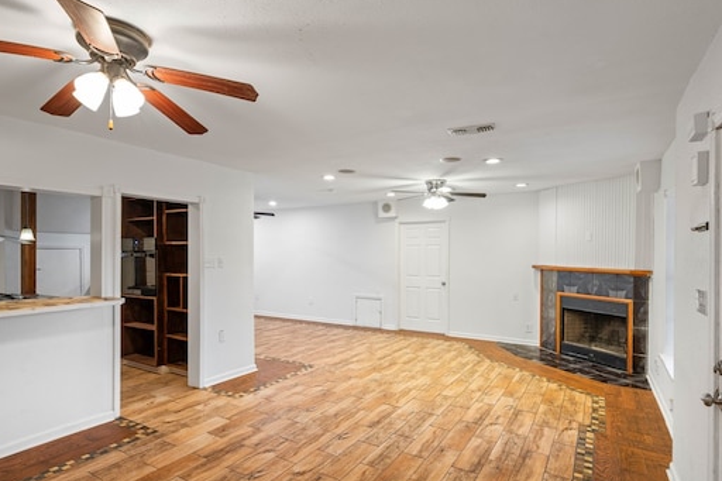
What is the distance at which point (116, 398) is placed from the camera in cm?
355

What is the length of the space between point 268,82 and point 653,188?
430cm

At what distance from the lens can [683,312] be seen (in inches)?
99.9

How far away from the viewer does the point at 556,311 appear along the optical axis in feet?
20.3

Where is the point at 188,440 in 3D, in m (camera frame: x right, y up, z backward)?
(-1.33, -1.53, -3.16)

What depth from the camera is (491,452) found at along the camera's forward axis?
3132mm

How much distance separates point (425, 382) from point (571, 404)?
1416 mm

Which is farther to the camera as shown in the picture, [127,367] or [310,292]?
[310,292]

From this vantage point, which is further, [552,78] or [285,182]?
[285,182]

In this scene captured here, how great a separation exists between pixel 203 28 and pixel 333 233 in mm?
6737

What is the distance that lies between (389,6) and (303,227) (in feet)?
24.0

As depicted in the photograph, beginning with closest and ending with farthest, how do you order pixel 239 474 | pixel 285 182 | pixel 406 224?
pixel 239 474
pixel 285 182
pixel 406 224

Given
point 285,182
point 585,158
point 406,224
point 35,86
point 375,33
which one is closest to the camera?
point 375,33

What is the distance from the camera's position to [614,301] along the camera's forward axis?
17.6ft

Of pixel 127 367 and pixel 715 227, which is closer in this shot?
pixel 715 227

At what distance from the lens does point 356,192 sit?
674 centimetres

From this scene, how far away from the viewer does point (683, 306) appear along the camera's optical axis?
2.53 metres

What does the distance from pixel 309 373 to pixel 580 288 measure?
379 centimetres

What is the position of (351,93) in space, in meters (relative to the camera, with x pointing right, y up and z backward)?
(-0.06, 0.87, -2.49)

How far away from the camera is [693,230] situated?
2206mm

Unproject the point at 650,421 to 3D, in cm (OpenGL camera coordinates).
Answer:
(248, -155, -377)

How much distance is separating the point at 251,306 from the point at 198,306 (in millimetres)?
747

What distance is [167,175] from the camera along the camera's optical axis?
397 cm
